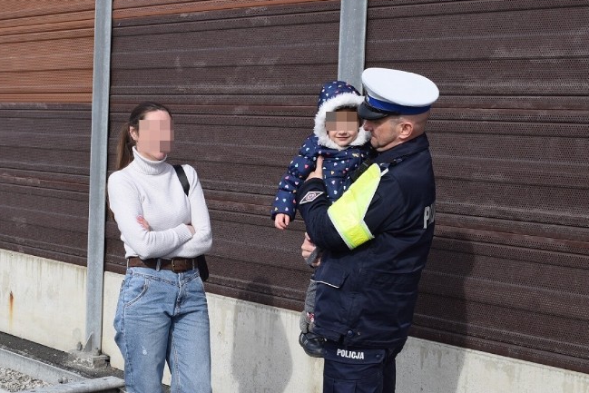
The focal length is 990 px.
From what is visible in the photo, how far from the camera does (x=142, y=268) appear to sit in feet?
16.3

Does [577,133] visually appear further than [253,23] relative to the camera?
No

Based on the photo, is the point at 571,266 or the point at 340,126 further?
the point at 571,266

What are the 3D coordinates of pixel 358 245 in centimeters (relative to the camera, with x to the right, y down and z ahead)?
(26, 20, 406)

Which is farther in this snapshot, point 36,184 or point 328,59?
point 36,184

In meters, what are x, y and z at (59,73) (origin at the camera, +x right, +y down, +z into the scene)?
(-2.11, -1.10, 8.82)

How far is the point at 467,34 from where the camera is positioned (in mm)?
5769

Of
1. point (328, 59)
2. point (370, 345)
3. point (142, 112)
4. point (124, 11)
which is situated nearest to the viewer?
point (370, 345)

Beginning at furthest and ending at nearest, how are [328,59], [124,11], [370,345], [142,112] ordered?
[124,11]
[328,59]
[142,112]
[370,345]

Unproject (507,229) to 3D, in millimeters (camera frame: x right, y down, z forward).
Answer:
(1199, 184, 5631)

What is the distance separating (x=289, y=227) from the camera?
22.2 ft

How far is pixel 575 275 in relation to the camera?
536 cm

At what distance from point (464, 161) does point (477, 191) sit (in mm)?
198

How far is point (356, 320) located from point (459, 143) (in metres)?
2.05

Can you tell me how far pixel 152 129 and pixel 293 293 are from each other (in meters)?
2.20

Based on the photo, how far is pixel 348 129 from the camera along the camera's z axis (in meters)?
4.36

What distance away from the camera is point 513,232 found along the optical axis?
5.61 metres

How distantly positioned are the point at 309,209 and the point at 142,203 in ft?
3.73

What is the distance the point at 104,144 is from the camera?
828 centimetres

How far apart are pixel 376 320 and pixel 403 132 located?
2.60 ft

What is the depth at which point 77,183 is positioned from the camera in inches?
340

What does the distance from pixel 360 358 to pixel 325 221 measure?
585mm

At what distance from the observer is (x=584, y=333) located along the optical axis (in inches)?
210
